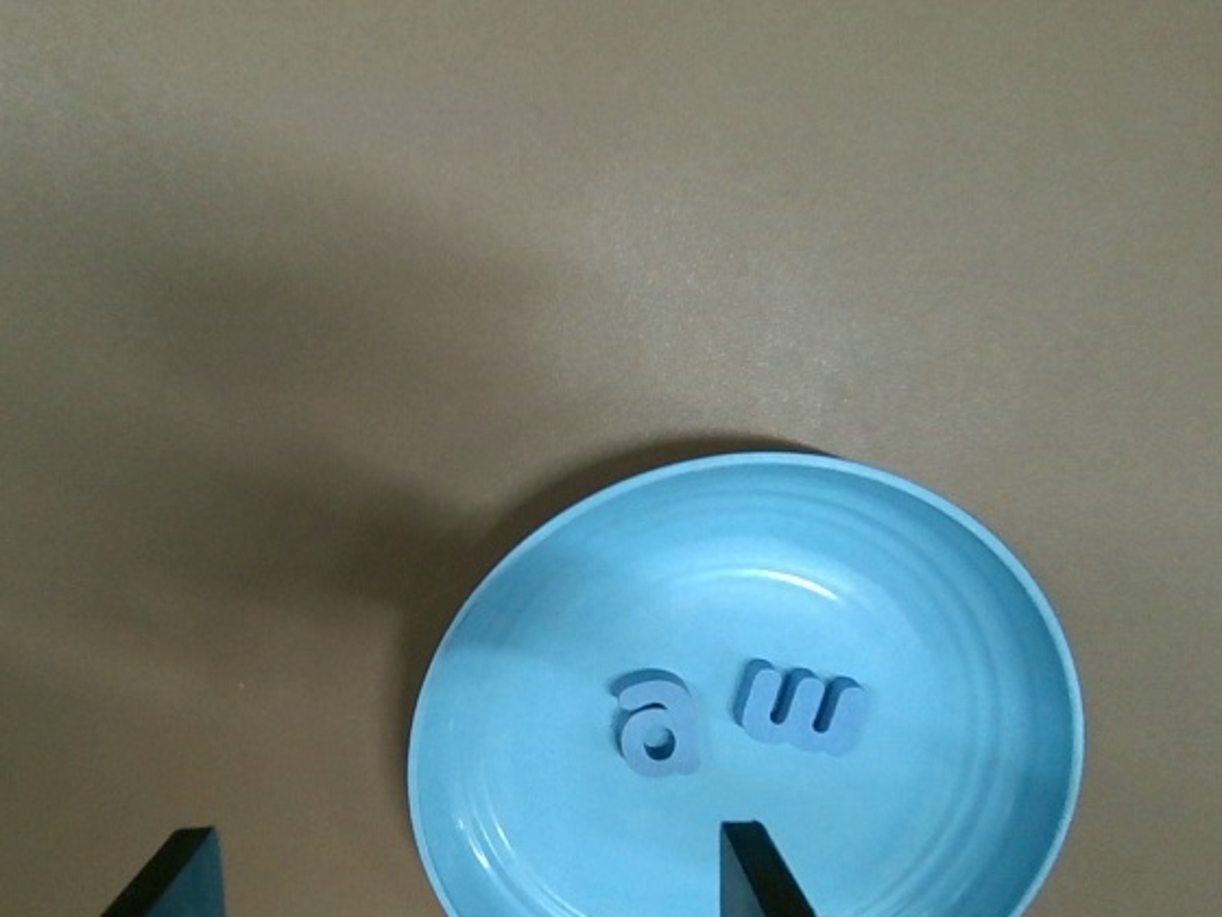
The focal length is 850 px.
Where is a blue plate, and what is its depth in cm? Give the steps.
Location: (524, 658)
Edge pixels: (412, 827), (1071, 655)
Size in pixels = √((1071 - 412)² + (827 - 655)²) = 681 px
Actual size ≈ 19.4 cm
Distance = focal length · actual size / size in pixels = 850 · 19.4 / 681 = 24.2 cm
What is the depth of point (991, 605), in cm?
24.2
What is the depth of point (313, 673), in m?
0.264
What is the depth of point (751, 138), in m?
0.226
